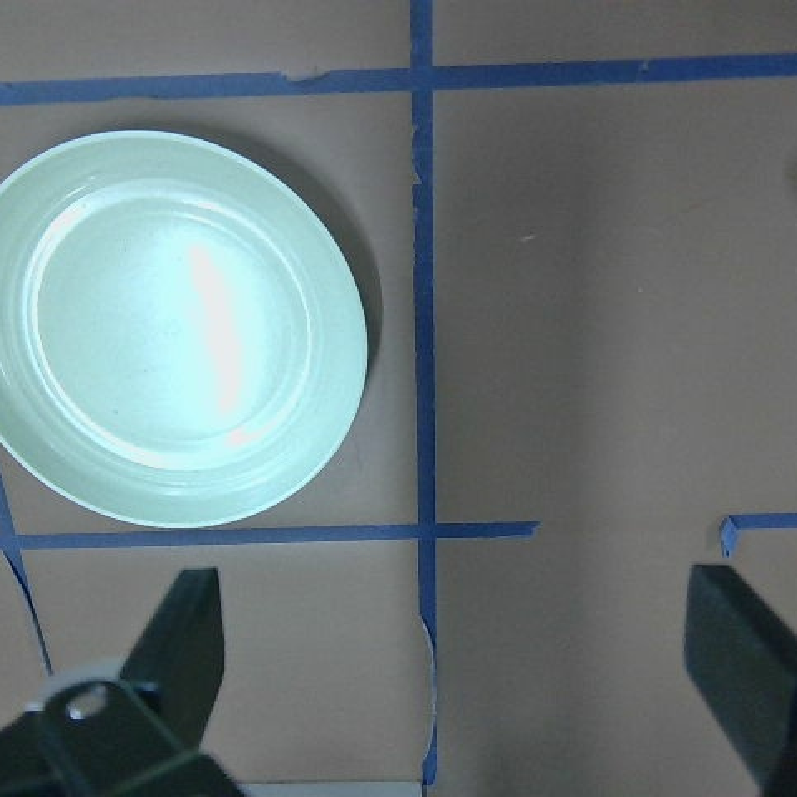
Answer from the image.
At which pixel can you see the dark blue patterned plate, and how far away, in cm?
Not in view
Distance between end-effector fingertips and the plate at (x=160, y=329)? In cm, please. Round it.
~27 cm
